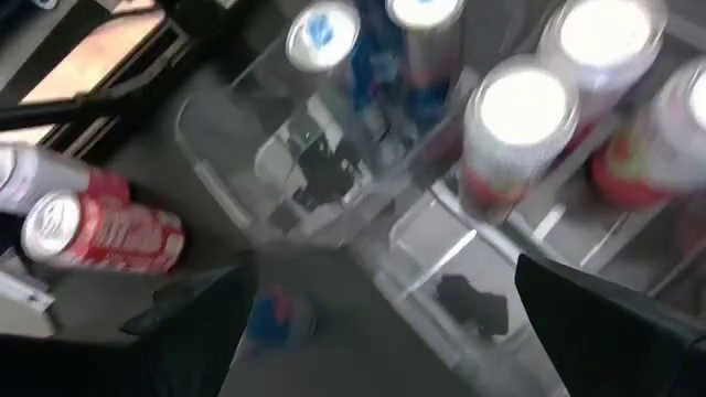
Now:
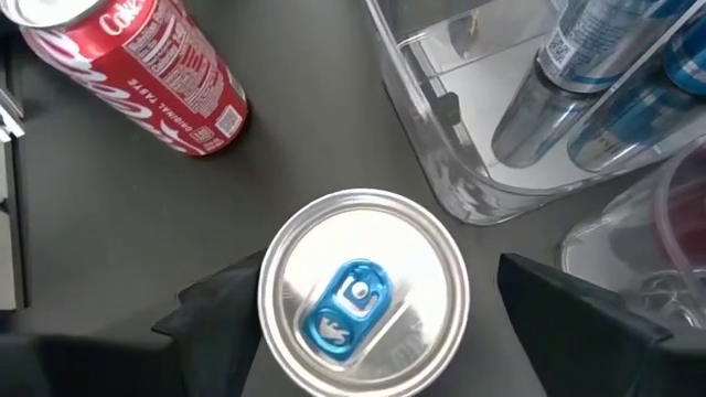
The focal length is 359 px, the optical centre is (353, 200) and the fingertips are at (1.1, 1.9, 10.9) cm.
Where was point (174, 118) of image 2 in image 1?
[139, 260]
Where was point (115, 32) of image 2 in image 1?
[89, 238]
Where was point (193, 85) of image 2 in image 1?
[141, 239]
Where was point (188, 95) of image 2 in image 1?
[140, 246]
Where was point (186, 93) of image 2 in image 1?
[139, 245]
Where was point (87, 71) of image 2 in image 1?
[83, 261]
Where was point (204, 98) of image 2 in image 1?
[151, 242]
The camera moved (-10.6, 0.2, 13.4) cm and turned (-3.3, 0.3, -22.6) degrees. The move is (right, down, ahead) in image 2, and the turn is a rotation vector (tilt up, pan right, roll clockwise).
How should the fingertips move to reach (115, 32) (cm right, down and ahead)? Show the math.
In image 1: (89, 238)
Lens distortion: small
With the camera's turn undone = (89, 238) rotated by (3.3, -0.3, 22.6) degrees = (95, 112)
Shift in y = 112 - 32 = 80 px
Pixels from centre = 112 - 200 = -88 px
Depth = (focal length * move down - pixels from centre * move ahead) / shift = (359 * 0.2 - (-88) * 13.4) / 80 = (71.8 - (-1179.2)) / 80 = 1251 / 80 = 15.6 cm
Right of the camera: about -10.5 cm
Down from the camera: about -7.4 cm
Offset = (right, down, depth) - fingertips = (-10.5, -7.4, 15.6) - (1.1, 1.9, 10.9) = (-11.6, -9.3, 4.7) cm
Between the fingers? no
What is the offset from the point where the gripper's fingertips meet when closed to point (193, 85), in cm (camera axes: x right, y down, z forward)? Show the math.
In image 1: (141, 239)
Lens distortion: small
With the camera's turn undone = (141, 239) rotated by (3.3, -0.3, 22.6) degrees = (143, 134)
Shift in x = 143 - 193 = -50 px
Pixels from centre = 143 - 353 = -210 px
Depth = (focal length * move right - pixels from centre * move ahead) / shift = (359 * (-10.6) - (-210) * 13.4) / (-50) = (-3805.4 - (-2814)) / (-50) = -991.4 / (-50) = 19.8 cm
Right of the camera = (x - centre x) * depth / focal length = (193 - 353) * 19.8 / 359 = -8.8 cm
Down from the camera = (y - centre y) * depth / focal length = (85 - 200) * 19.8 / 359 = -6.3 cm
Offset = (right, down, depth) - fingertips = (-8.8, -6.3, 19.8) - (1.1, 1.9, 10.9) = (-9.9, -8.2, 8.9) cm
Between the fingers? no
